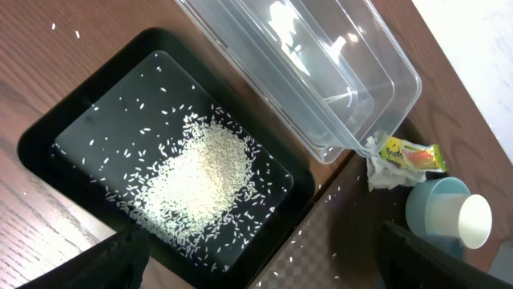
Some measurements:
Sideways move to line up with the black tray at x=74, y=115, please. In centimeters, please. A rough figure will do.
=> 19 cm left
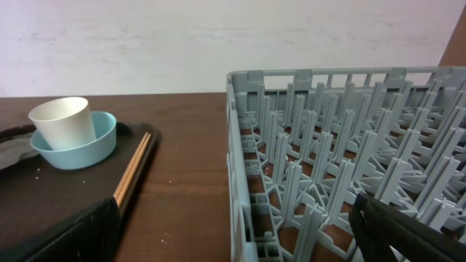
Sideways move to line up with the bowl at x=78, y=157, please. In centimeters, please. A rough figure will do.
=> 23 cm left
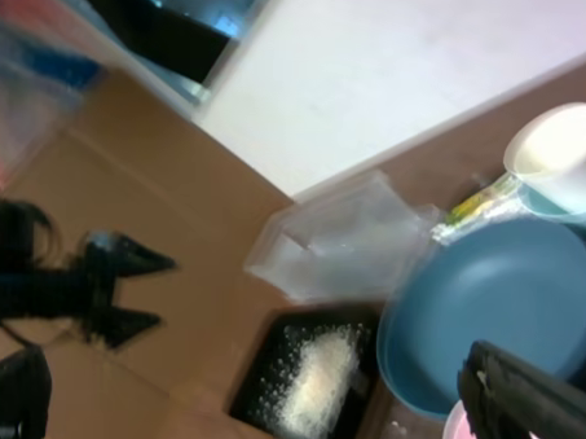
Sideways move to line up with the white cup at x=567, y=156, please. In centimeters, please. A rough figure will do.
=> 25 cm right
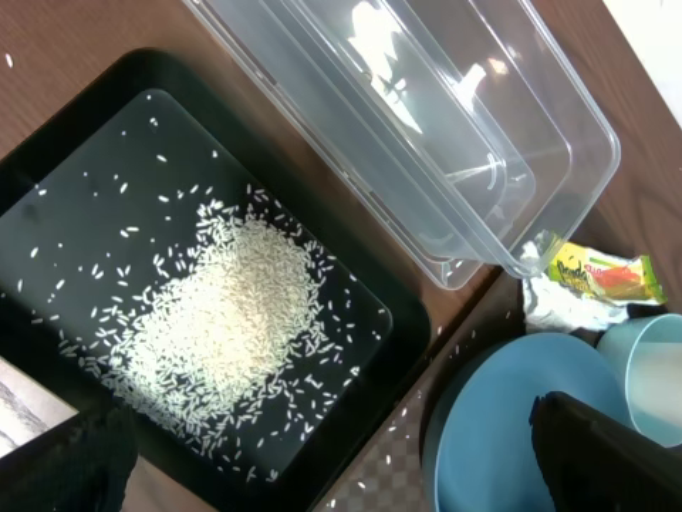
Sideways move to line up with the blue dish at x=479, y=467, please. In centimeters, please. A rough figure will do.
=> 13 cm right
